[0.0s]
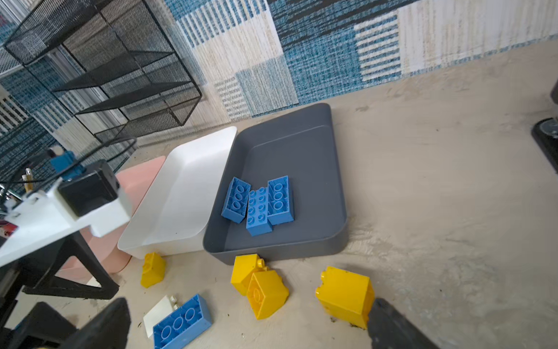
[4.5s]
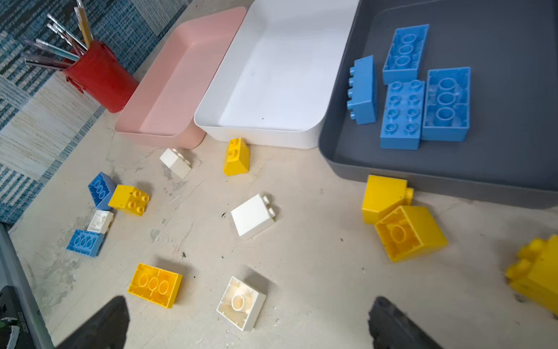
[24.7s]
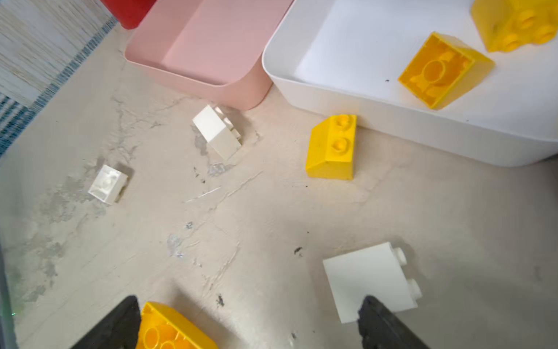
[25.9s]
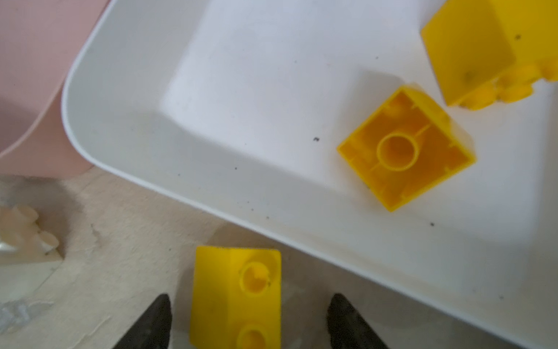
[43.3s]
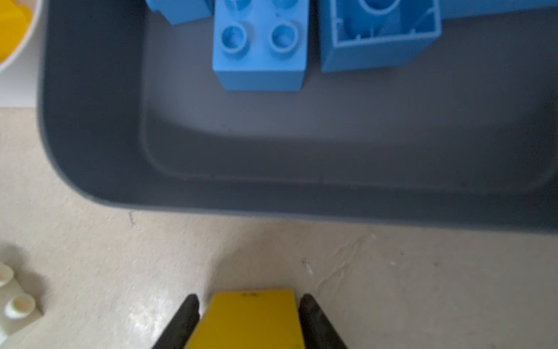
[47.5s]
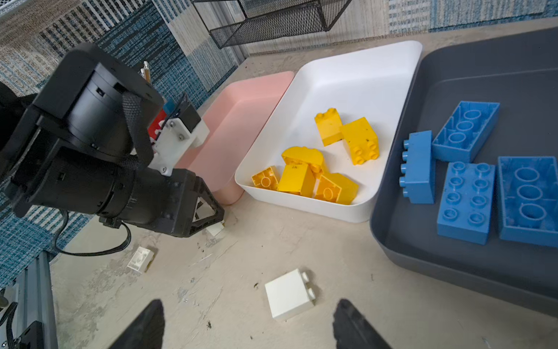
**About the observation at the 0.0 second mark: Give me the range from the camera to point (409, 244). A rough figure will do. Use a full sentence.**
The estimated depth of point (409, 244) from the camera is 27 cm.

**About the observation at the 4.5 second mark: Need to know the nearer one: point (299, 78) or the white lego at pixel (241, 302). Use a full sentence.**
Between point (299, 78) and the white lego at pixel (241, 302), the one more in the foreground is the white lego at pixel (241, 302).

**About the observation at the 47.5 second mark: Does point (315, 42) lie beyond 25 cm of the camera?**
Yes

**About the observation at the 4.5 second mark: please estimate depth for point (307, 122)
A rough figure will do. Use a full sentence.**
Seen from the camera, point (307, 122) lies at a depth of 31 cm.

